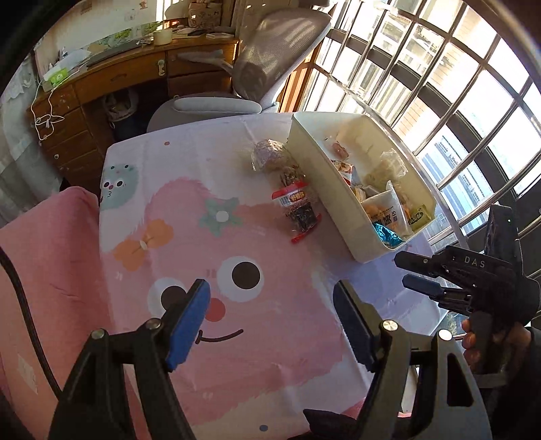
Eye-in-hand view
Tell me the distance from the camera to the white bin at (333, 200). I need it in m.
0.342 m
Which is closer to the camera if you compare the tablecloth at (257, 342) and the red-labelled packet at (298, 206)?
the tablecloth
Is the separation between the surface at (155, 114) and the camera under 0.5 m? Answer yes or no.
no
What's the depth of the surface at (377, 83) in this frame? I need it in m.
0.468 m
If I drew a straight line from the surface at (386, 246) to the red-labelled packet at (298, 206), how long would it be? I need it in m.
0.151 m
